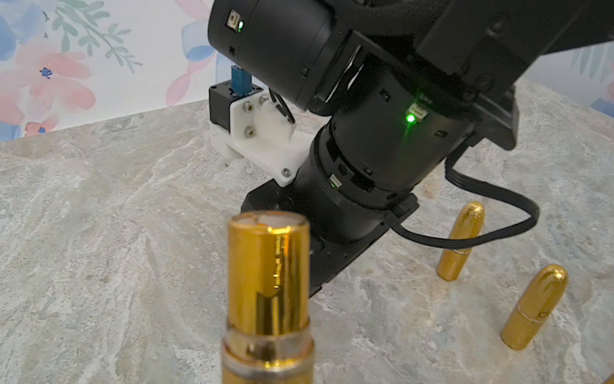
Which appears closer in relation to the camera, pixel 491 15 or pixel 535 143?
pixel 491 15

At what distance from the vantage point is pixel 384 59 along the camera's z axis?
0.558ft

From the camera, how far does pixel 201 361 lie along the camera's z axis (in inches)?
11.17

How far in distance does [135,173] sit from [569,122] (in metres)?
0.587

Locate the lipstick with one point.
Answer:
(268,307)

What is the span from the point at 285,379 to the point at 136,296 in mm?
281

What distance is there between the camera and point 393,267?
37.1cm

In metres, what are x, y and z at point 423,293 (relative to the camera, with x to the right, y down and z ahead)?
(0.094, 0.078, 0.354)

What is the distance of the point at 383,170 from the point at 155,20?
42.6cm

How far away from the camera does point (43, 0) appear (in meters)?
0.415

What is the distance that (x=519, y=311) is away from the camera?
313mm

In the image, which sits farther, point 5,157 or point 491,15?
point 5,157

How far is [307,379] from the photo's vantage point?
7.5 cm

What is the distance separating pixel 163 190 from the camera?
41.2 cm

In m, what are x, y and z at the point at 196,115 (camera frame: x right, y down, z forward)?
(-0.149, -0.095, 0.527)

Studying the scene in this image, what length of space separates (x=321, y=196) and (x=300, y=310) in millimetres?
152

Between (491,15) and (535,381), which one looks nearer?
(491,15)

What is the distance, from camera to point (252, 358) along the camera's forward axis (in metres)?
0.071
